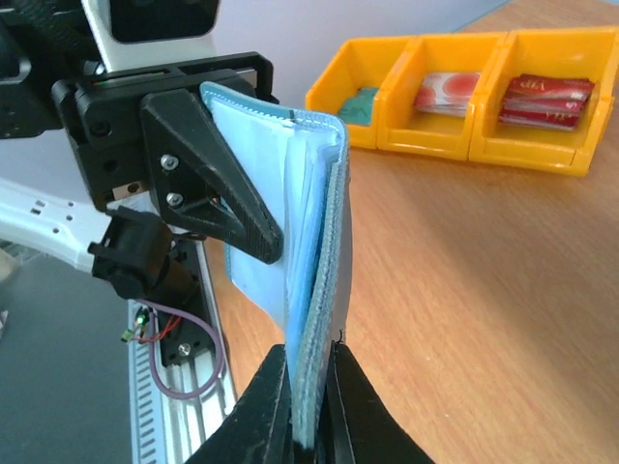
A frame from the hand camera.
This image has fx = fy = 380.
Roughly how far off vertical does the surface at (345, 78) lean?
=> About 4°
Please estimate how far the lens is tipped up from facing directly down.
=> About 41°
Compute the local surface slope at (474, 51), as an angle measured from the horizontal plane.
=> About 85°
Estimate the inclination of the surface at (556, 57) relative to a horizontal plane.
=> About 80°
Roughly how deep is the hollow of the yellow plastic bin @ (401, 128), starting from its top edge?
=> About 7.3 centimetres
